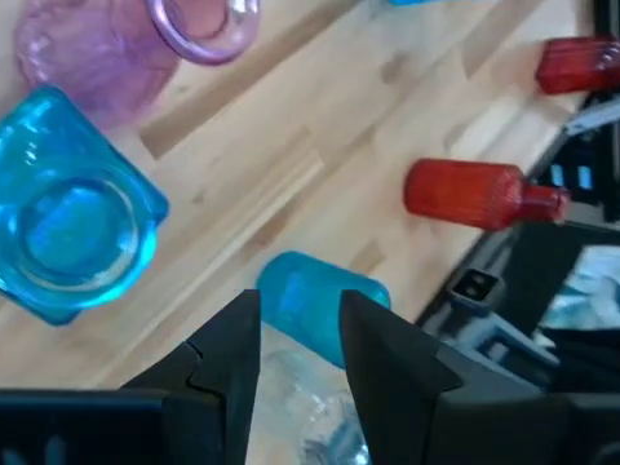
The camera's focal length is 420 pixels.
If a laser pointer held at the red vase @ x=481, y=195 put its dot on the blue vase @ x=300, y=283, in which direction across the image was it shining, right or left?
Left
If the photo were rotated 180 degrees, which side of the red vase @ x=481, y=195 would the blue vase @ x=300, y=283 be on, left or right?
Right
